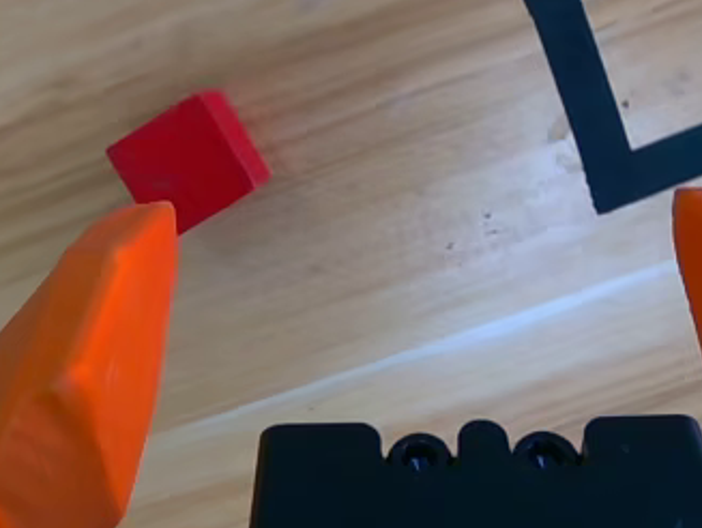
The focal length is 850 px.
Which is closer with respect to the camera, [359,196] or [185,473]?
[359,196]

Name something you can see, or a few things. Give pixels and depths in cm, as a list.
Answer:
- red cube (185, 155): 29.3 cm

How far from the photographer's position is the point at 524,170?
33.0 cm

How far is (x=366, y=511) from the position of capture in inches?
2.96

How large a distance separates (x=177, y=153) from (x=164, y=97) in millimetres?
48

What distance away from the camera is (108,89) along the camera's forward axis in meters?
0.332

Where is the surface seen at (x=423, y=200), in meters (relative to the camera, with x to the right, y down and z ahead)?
(0.029, -0.026, 0.335)

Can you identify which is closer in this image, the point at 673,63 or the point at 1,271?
the point at 673,63

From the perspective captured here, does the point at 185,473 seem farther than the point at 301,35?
Yes

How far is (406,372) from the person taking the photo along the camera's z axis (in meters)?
0.349

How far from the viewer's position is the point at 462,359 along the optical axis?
34.7cm

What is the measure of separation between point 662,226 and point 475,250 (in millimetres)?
75

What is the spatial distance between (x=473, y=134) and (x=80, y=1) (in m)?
0.163

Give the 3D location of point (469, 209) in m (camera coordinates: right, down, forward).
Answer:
(0.047, -0.022, 0.334)

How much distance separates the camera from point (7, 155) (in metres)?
0.339

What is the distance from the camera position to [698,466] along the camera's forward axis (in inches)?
3.03

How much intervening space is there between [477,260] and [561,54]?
8.7 cm

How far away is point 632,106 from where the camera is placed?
323 millimetres
